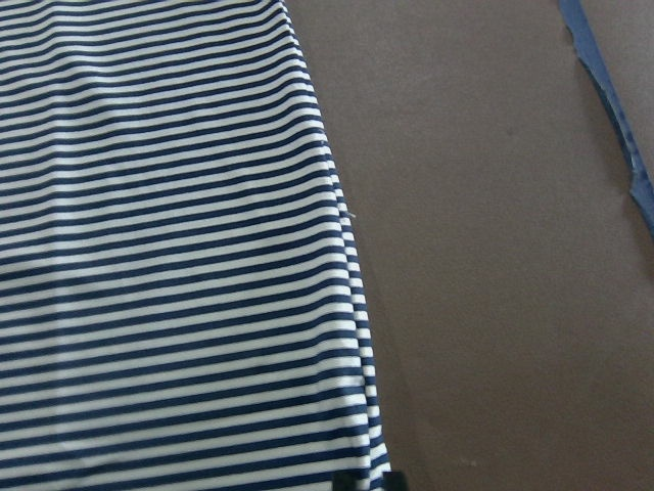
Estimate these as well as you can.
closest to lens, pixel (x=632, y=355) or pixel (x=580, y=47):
Pixel (x=632, y=355).
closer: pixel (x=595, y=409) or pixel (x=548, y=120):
Pixel (x=595, y=409).
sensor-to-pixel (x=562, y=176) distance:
190 mm.
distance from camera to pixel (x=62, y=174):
199 mm.
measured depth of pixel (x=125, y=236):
191 mm.
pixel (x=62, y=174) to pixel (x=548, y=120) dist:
205 mm.
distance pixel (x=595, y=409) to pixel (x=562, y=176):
89 mm.
